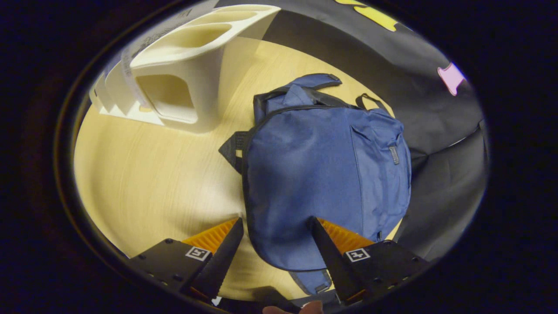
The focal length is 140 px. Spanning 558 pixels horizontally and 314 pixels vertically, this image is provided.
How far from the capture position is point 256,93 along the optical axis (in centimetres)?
24.0

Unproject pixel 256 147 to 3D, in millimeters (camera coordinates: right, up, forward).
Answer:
(-25, 34, 182)

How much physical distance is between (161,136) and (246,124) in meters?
0.150

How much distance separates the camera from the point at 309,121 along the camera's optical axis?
187mm

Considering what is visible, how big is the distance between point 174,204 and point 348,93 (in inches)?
21.29

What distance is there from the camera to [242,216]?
0.641 feet

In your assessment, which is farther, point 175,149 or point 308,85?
point 308,85

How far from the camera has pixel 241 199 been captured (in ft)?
0.656

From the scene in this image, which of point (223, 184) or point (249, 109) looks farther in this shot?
point (249, 109)

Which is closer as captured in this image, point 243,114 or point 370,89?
point 243,114

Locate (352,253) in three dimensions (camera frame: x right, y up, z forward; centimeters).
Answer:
(5.0, -6.2, 6.9)

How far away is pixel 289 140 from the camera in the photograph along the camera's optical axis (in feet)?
0.595

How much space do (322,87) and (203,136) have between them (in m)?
0.323

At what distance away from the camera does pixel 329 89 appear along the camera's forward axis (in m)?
0.321

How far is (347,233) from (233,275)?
0.193 metres

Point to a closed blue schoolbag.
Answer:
(322, 174)

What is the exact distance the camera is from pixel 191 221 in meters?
0.170

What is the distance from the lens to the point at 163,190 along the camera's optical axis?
0.535 ft
